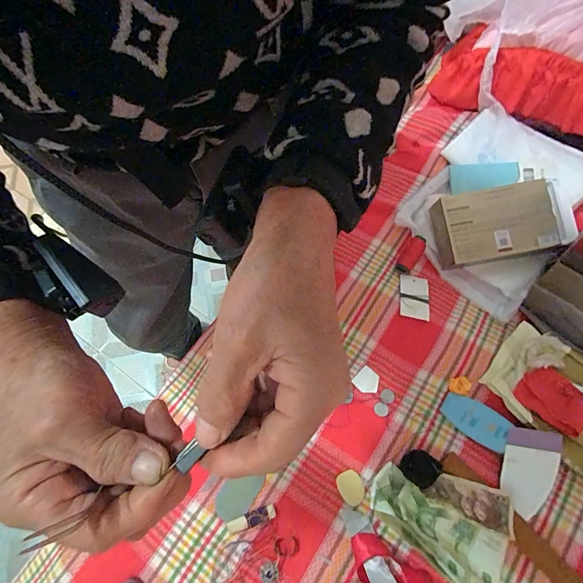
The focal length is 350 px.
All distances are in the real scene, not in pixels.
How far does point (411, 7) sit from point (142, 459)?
0.312 meters

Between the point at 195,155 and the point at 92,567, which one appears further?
the point at 92,567

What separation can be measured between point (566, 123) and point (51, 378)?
0.756 metres

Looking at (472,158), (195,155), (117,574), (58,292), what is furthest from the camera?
(472,158)

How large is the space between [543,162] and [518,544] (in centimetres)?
54.6

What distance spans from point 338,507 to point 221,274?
96.8cm

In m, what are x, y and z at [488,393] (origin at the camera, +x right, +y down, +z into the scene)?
(0.265, 0.139, 0.473)

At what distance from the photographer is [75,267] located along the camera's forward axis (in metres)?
0.255

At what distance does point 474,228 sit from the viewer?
0.509 meters

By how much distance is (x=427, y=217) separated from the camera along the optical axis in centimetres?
55.6

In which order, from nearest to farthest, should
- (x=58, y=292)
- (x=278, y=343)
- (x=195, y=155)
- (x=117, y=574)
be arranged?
(x=278, y=343)
(x=58, y=292)
(x=195, y=155)
(x=117, y=574)

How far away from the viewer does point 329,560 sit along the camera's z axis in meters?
0.390

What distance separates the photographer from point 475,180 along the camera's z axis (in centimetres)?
57.4

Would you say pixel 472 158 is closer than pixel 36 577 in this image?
No

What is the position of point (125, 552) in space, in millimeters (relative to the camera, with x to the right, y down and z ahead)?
(-198, 311, 394)

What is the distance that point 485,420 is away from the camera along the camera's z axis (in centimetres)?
45.6

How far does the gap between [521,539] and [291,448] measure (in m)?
0.420

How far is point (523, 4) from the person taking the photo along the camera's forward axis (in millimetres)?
518

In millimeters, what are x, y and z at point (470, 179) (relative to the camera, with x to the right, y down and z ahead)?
(285, -177, 574)

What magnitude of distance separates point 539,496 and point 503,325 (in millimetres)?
215

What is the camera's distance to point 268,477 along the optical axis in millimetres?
425

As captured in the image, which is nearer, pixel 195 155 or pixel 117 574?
pixel 195 155

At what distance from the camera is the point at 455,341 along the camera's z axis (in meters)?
0.494
